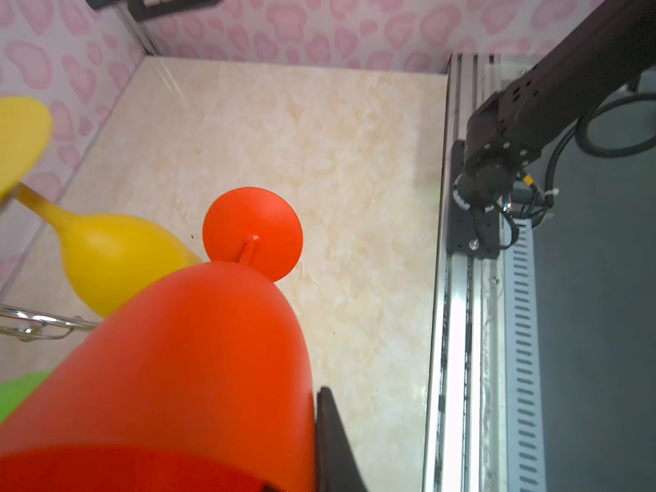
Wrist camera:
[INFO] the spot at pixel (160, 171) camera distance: 52.1 cm.
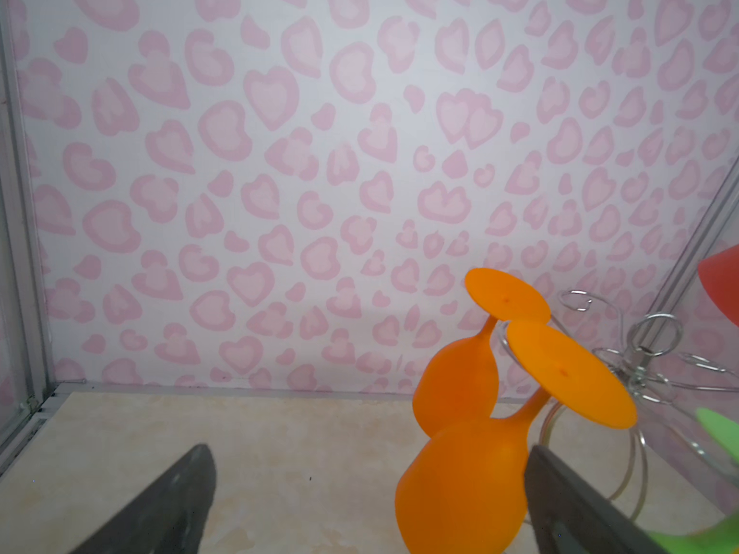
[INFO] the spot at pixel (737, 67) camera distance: 59.5 cm.
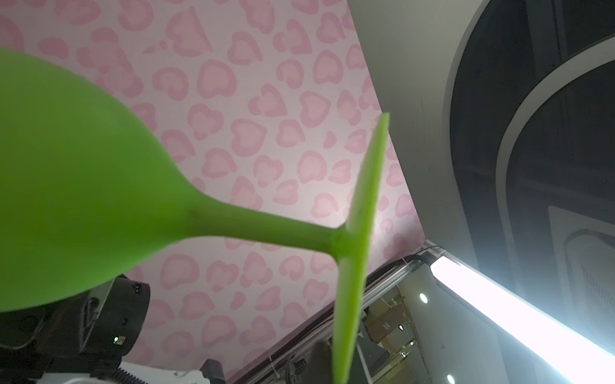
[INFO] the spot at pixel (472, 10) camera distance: 168.9 cm.
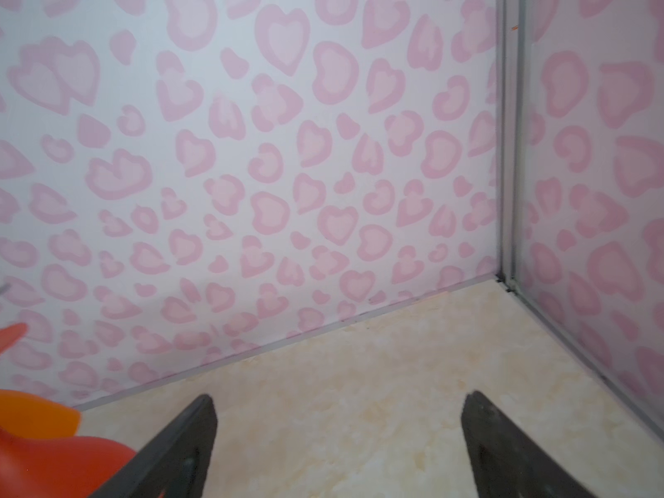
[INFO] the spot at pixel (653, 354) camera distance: 33.0 cm.
